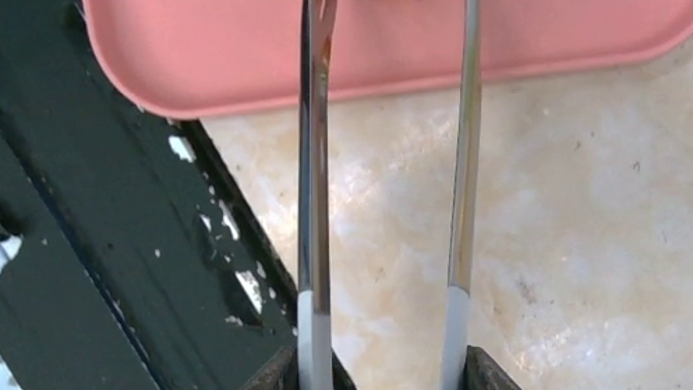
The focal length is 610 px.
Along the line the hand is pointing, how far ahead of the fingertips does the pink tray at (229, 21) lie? 0.132 m
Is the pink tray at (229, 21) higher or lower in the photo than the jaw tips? higher
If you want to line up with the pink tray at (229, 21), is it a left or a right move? left
